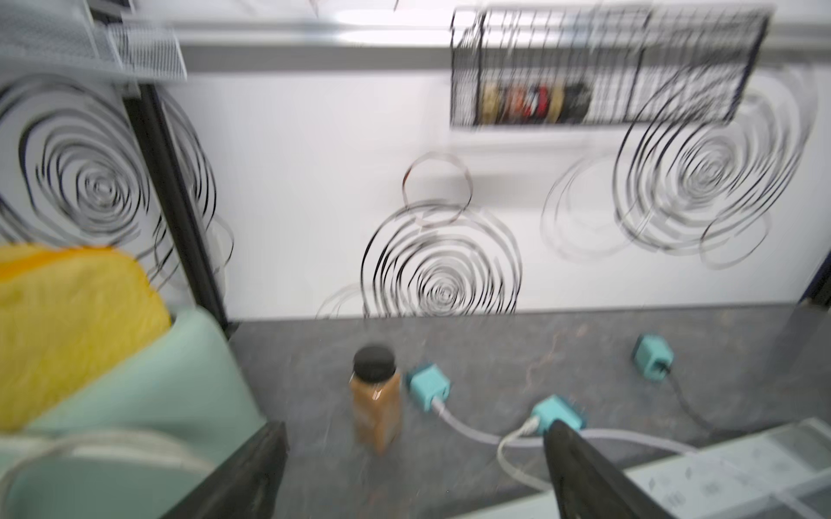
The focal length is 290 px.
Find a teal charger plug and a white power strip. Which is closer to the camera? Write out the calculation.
Teal charger plug: at (653, 355), depth ~ 40.0 cm
White power strip: at (685, 474), depth ~ 26.9 cm
Compare the depths: 26.9 < 40.0
Closer: white power strip
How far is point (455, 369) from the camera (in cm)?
42.7
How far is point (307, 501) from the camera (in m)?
0.279
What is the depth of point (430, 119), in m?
0.457
